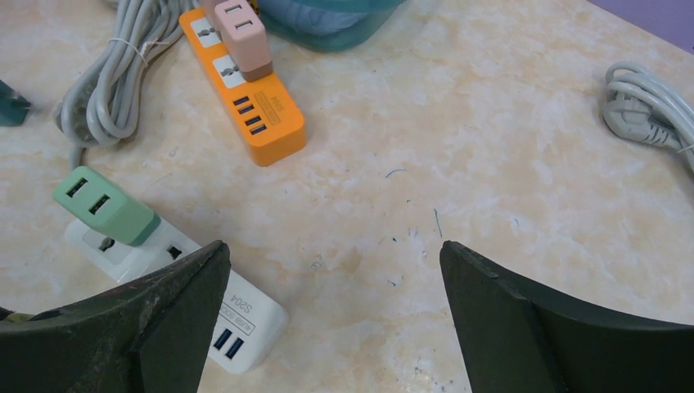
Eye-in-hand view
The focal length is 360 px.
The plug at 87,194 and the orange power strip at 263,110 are 0.133 m apart.
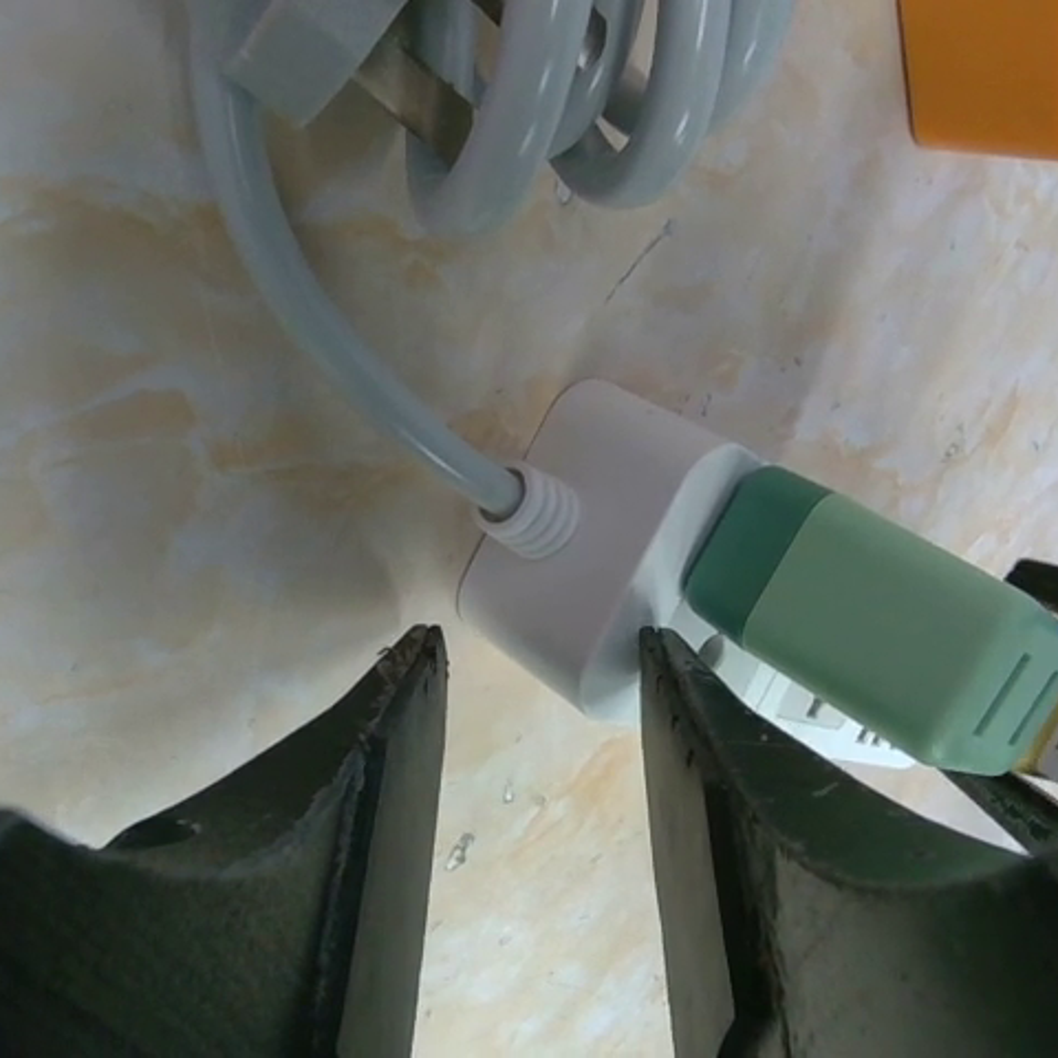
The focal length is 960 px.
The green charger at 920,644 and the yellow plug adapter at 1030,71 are 0.109 m apart.
